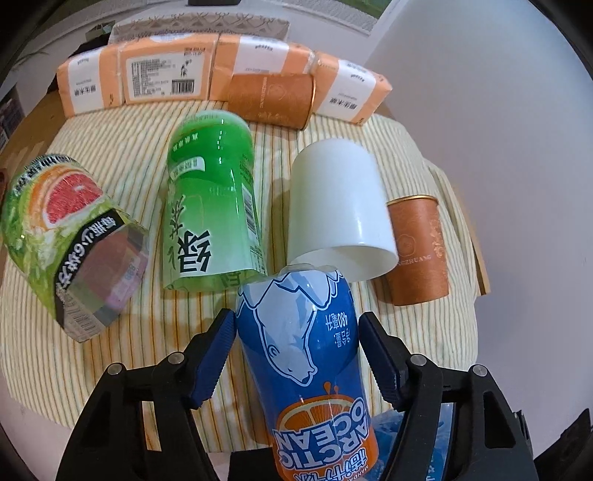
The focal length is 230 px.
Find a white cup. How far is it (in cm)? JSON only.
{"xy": [339, 211], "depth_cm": 12.9}
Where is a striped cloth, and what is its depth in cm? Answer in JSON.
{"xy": [148, 333], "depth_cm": 12.6}
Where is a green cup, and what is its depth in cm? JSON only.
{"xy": [213, 207], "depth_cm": 11.4}
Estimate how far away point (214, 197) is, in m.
0.115
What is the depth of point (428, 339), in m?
0.201
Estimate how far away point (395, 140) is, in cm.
31.7
